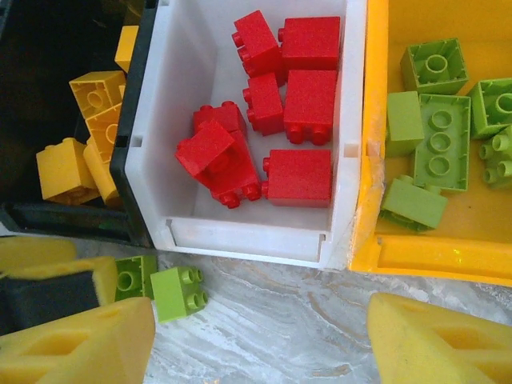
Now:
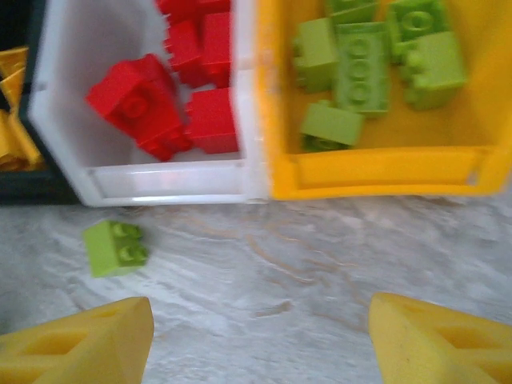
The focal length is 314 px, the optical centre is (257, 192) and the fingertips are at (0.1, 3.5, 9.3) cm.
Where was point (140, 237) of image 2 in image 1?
[202, 281]
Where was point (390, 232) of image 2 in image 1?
[456, 309]
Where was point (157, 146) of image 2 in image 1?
[231, 199]
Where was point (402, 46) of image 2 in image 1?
[490, 129]
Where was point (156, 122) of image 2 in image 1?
[233, 176]
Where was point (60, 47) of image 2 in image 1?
[156, 103]
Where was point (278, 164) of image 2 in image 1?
[364, 244]
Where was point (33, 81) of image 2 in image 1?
[130, 136]
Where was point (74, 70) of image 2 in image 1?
[165, 123]
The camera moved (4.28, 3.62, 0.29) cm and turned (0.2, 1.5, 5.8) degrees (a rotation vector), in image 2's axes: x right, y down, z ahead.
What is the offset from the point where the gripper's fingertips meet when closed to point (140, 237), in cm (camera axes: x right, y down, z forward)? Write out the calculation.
In image 1: (202, 281)
Lens distortion: small
Without the rotation = (202, 281) rotated by (-0.2, -1.5, -5.8) degrees = (203, 288)
Parallax in x = 203 - 140 = 63 px
Pixels from centre = 203 - 257 = -54 px
Depth = (focal length * move right - pixels from centre * move ahead) / parallax = (314 * 4.28 - (-54) * 0.29) / 63 = (1343.92 - (-15.66)) / 63 = 1359.58 / 63 = 21.6 cm
Right of the camera = (x - centre x) * depth / focal length = (140 - 257) * 21.6 / 314 = -8.0 cm
Down from the camera = (y - centre y) * depth / focal length = (237 - 192) * 21.6 / 314 = 3.1 cm
From the fingertips = (right, down, depth) - fingertips = (-8.0, 3.1, 21.6) - (0.1, 3.5, 9.3) = (-8.1, -0.4, 12.3) cm
Would closing now pinch that exact spot? no
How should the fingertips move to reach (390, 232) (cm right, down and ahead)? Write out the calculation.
In image 1: (456, 309)
Lens distortion: small
Without the rotation = (456, 309) rotated by (-0.2, -1.5, -5.8) degrees = (456, 288)
Parallax in x = 456 - 390 = 66 px
Pixels from centre = 456 - 257 = 199 px
Depth = (focal length * move right - pixels from centre * move ahead) / parallax = (314 * 4.28 - 199 * 0.29) / 66 = (1343.92 - 57.71) / 66 = 1286.21 / 66 = 19.5 cm
Right of the camera = (x - centre x) * depth / focal length = (390 - 257) * 19.5 / 314 = 8.3 cm
Down from the camera = (y - centre y) * depth / focal length = (232 - 192) * 19.5 / 314 = 2.5 cm
From the fingertips = (right, down, depth) - fingertips = (8.3, 2.5, 19.5) - (0.1, 3.5, 9.3) = (8.2, -1.0, 10.2) cm
Would closing now pinch that exact spot? no
